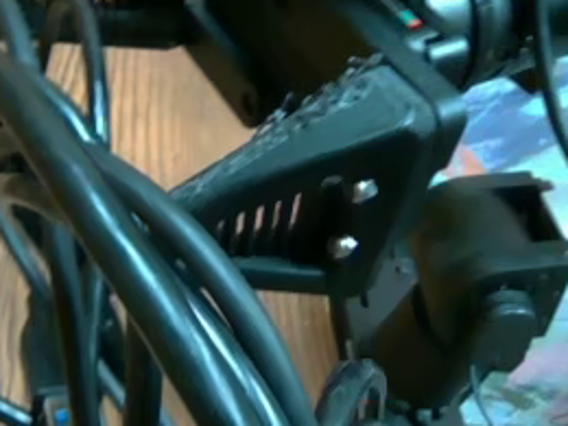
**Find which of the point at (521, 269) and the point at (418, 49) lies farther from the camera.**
The point at (521, 269)

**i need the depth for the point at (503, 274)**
About 32.4 centimetres

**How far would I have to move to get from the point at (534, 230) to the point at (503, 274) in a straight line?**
About 4.8 centimetres

